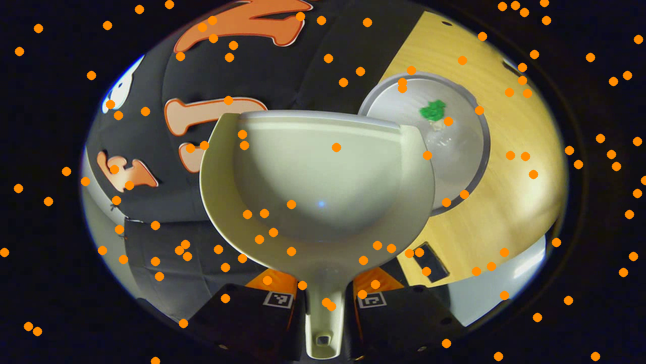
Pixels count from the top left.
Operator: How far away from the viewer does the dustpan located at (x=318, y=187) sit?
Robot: 5.5 inches
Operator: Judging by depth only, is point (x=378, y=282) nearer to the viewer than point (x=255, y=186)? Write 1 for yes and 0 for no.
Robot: 1
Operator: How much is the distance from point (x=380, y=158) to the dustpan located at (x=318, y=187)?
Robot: 2.5 inches
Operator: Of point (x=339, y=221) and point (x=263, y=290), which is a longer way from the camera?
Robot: point (x=339, y=221)
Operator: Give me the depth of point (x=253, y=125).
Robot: 5.2 inches
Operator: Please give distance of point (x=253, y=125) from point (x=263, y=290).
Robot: 5.8 inches
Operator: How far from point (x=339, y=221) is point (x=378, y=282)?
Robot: 2.8 inches
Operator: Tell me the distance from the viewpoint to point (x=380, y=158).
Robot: 5.5 inches
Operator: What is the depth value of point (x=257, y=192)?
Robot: 5.4 inches
